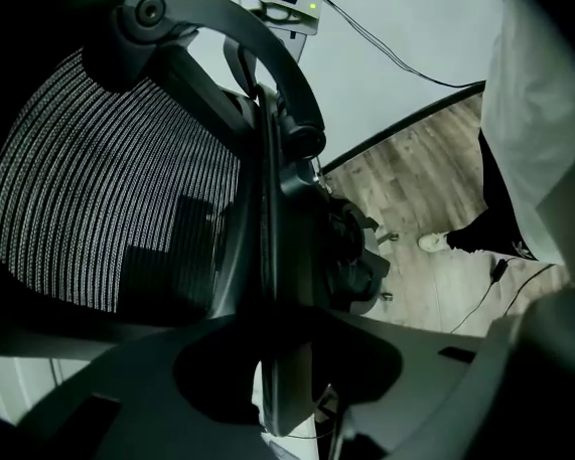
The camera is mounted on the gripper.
(1) How much further from the camera does pixel 347,160 appear to be than pixel 382,190? Use a full sentence.
Solution: Relative to pixel 382,190, pixel 347,160 is further back by 22.5cm.
(2) Between pixel 369,174 and pixel 347,160, what's the distance? Use a full sentence.
Solution: The 3D distance between pixel 369,174 and pixel 347,160 comes to 24.2cm.
(3) So how far away from us is pixel 413,281 in this picture? Use a full sentence.
Solution: The z-distance from the camera to pixel 413,281 is 72.2cm.
